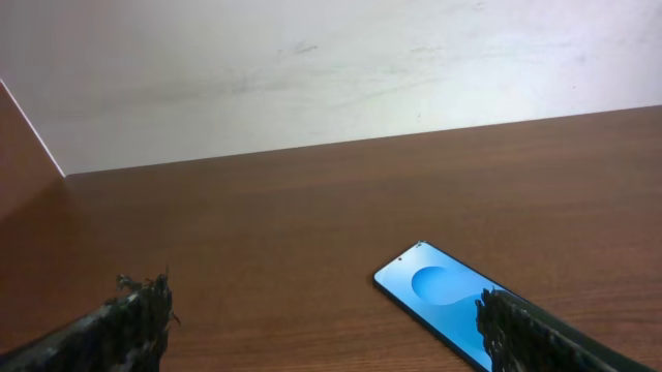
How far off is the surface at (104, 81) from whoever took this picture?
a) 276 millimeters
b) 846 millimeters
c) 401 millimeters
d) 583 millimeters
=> d)
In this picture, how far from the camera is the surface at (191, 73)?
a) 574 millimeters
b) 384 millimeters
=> a)
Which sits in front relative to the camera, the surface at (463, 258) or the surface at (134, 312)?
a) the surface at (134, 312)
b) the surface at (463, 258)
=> a)
